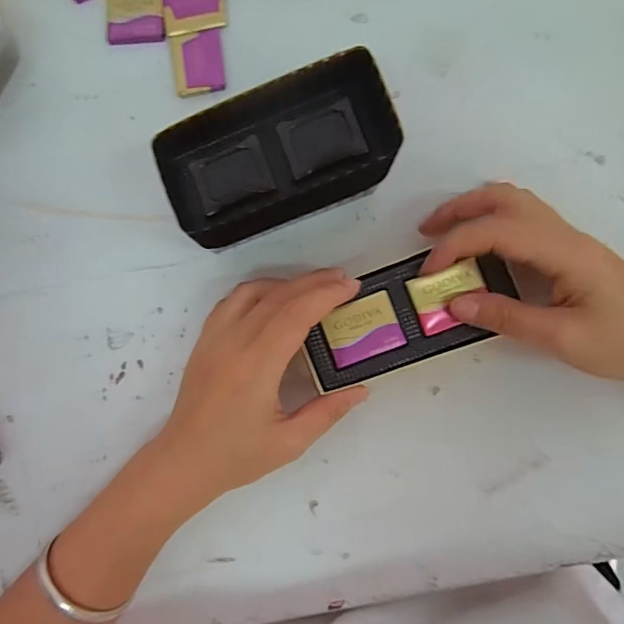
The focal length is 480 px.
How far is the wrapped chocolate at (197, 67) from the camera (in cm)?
30.4
